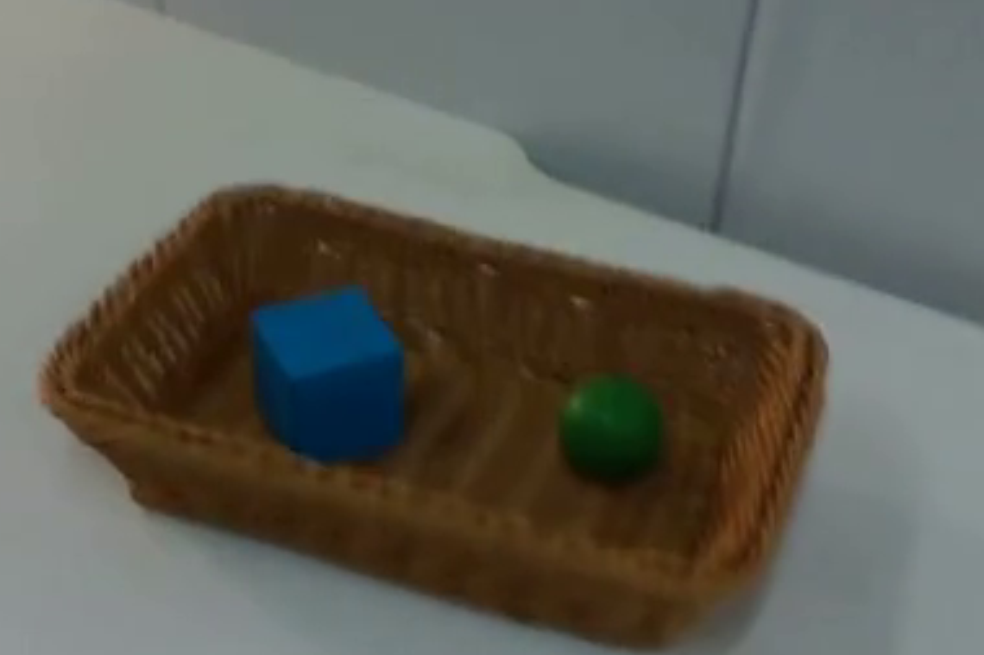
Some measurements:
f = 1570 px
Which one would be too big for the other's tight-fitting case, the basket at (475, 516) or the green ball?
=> the basket
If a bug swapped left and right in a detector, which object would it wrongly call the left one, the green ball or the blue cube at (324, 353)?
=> the green ball
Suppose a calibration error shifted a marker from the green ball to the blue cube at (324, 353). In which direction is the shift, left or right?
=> left
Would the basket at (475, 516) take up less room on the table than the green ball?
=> no
